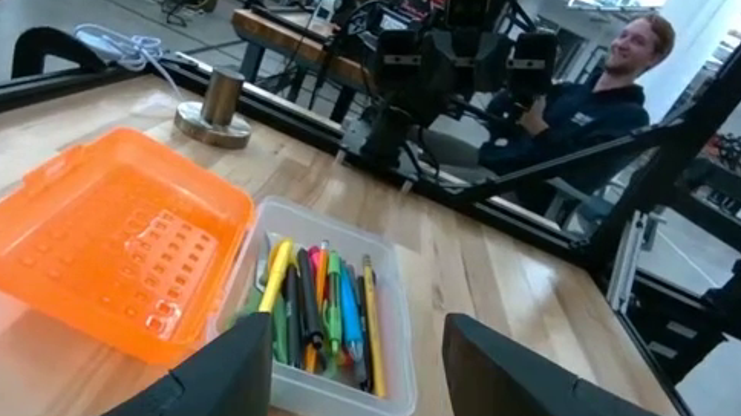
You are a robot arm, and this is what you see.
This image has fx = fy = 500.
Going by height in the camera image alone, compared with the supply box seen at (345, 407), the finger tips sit higher.
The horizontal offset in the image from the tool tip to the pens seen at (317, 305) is 0.5 inches to the left.
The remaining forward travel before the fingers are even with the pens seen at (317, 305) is 9.0 inches.
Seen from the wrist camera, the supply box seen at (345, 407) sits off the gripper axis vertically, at 4.9 inches down.
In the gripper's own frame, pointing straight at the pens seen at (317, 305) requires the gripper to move down.
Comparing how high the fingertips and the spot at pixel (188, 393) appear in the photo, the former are higher.
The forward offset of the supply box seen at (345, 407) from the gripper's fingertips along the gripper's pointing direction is 5.6 inches.
